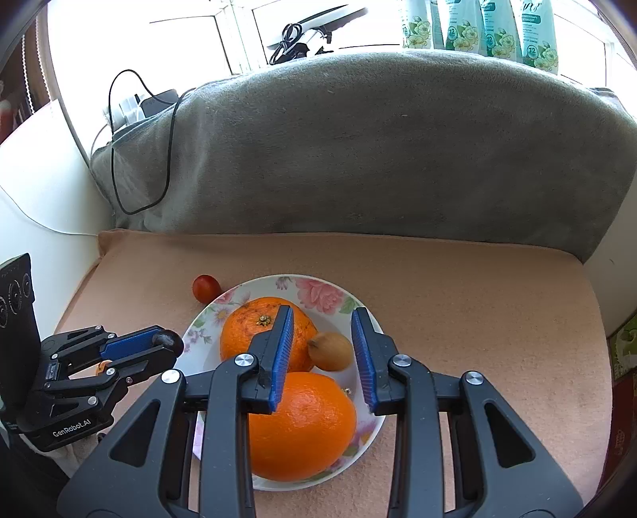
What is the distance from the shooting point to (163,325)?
0.239 metres

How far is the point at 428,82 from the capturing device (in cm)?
12.6

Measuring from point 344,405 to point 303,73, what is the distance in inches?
8.47

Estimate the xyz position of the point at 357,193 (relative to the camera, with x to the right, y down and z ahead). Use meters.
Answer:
(0.033, -0.052, 0.212)

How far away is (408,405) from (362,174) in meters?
0.176

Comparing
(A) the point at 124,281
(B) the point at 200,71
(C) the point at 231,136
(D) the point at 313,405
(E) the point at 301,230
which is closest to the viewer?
(D) the point at 313,405

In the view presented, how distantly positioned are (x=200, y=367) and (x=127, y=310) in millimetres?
198

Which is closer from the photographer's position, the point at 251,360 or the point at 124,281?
the point at 251,360

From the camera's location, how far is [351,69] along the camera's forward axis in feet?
0.447

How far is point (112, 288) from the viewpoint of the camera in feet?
1.020

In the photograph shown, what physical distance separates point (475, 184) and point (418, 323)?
126 mm

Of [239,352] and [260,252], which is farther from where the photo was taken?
[260,252]

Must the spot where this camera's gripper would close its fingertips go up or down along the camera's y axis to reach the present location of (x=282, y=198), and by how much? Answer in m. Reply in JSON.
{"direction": "up", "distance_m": 0.088}

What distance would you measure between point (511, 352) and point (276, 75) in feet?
0.958

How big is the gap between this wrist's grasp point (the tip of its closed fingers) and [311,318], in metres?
0.073

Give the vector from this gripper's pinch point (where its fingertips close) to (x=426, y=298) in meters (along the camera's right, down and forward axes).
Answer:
(0.091, 0.004, 0.067)

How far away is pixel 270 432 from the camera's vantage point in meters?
0.090

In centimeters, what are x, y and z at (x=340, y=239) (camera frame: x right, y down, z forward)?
(2.1, -1.3, 25.7)

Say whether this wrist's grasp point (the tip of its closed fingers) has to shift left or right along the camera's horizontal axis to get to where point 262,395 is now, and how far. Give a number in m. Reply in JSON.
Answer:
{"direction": "left", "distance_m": 0.019}

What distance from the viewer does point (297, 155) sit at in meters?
0.194

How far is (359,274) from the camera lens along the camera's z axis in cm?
22.7

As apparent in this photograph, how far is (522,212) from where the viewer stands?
169mm

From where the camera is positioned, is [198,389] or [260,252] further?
[260,252]

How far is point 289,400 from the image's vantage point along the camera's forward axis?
0.102 metres

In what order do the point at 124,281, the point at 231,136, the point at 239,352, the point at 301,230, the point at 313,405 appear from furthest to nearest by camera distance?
the point at 124,281 > the point at 301,230 > the point at 231,136 > the point at 239,352 > the point at 313,405

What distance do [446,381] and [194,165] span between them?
275mm

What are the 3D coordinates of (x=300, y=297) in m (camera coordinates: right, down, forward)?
(-0.017, 0.039, 0.208)
